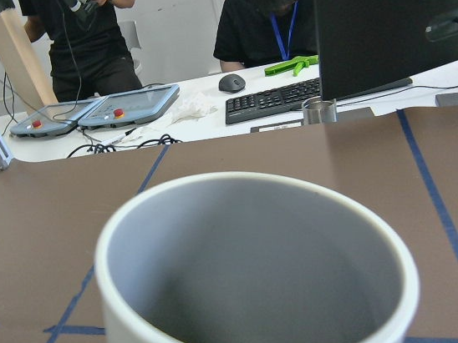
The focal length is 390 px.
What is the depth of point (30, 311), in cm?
45.2
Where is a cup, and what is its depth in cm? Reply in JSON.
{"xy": [220, 264], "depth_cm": 14.7}
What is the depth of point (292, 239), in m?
0.14
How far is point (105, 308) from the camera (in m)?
0.09
